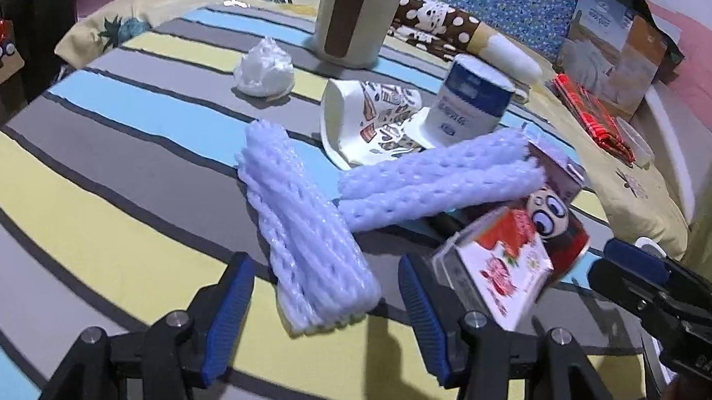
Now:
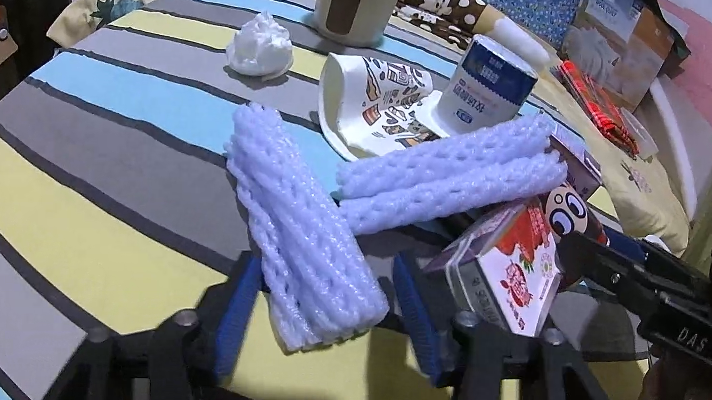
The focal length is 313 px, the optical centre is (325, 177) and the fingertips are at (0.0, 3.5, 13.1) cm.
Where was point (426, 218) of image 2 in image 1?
[414, 217]
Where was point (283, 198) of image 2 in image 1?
[291, 199]
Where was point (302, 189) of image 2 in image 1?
[308, 192]
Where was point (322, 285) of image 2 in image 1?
[326, 270]
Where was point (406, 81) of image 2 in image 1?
[397, 101]
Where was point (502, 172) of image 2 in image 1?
[481, 176]
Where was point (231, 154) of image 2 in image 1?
[243, 164]
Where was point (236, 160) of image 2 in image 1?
[247, 169]
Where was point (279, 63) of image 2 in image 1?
[281, 85]
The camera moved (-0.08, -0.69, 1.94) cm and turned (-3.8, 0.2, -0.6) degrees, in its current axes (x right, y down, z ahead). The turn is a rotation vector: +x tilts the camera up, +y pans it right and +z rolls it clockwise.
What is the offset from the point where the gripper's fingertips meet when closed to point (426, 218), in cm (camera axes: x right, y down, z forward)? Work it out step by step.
Match in image 1: (414, 217)
Lens distortion: small
With the camera's turn undone = (414, 217) rotated by (3.8, -0.2, 0.6) degrees = (412, 197)
Shift in y = 197 - 218 = -21 px
Pixels from centre = 197 - 177 = 20 px
Depth = (focal length * move down - pixels from centre * move ahead) / shift = (313 * (-0.69) - 20 * 1.94) / (-21) = (-215.97 - 38.8) / (-21) = -254.77 / (-21) = 12.1 cm
Right of the camera ~ 4.1 cm
Down from the camera ~ 1.7 cm
From the fingertips = (right, down, depth) - fingertips = (4.1, 1.7, 12.1) - (0.0, 3.5, 13.1) = (4.1, -1.8, -1.0) cm
Would the fingertips close on that exact spot? no
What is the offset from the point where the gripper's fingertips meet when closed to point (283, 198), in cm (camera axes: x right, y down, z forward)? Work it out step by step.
Match in image 1: (291, 199)
Lens distortion: small
With the camera's turn undone = (291, 199) rotated by (3.8, -0.2, 0.6) degrees = (290, 178)
Shift in y = 178 - 198 = -20 px
Pixels from centre = 178 - 177 = 1 px
Depth = (focal length * move down - pixels from centre * move ahead) / shift = (313 * (-0.69) - 1 * 1.94) / (-20) = (-215.97 - 1.94) / (-20) = -217.91 / (-20) = 10.9 cm
Right of the camera = (x - centre x) * depth / focal length = (283 - 325) * 10.9 / 313 = -1.5 cm
Down from the camera = (y - centre y) * depth / focal length = (198 - 177) * 10.9 / 313 = 0.7 cm
From the fingertips = (right, down, depth) - fingertips = (-1.5, 0.7, 10.9) - (0.0, 3.5, 13.1) = (-1.5, -2.8, -2.2) cm
Would the fingertips close on that exact spot? no
